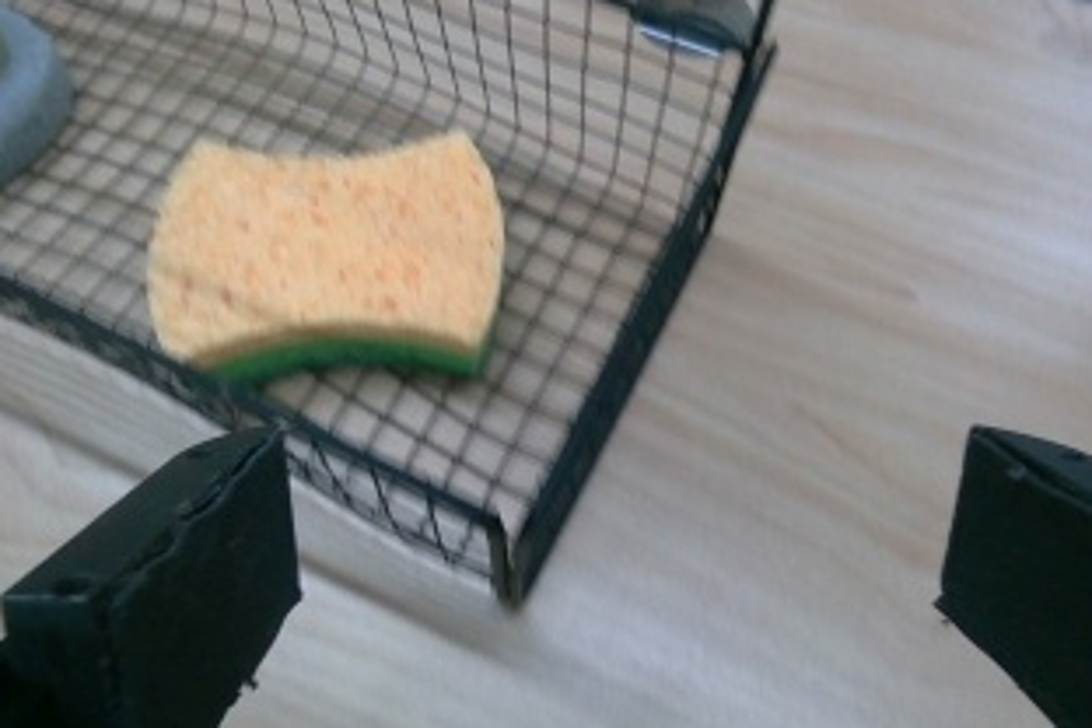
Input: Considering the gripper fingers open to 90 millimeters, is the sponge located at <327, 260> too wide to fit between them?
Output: no
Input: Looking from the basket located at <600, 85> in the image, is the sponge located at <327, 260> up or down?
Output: down
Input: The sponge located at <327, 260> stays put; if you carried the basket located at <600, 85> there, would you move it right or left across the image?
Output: left
